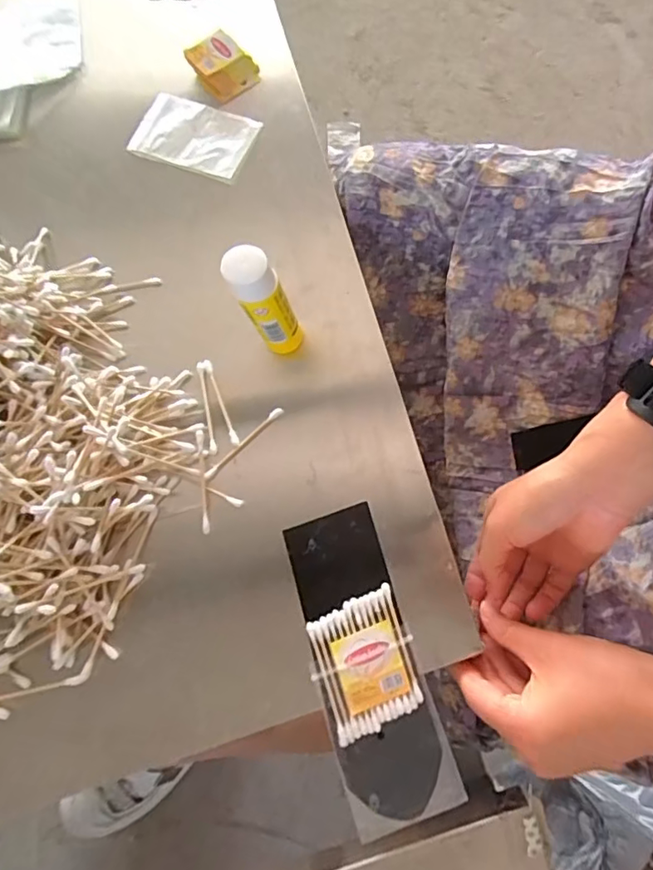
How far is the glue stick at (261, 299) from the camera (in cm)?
36.1
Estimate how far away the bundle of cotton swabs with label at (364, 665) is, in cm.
33.6
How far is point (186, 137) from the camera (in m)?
0.47
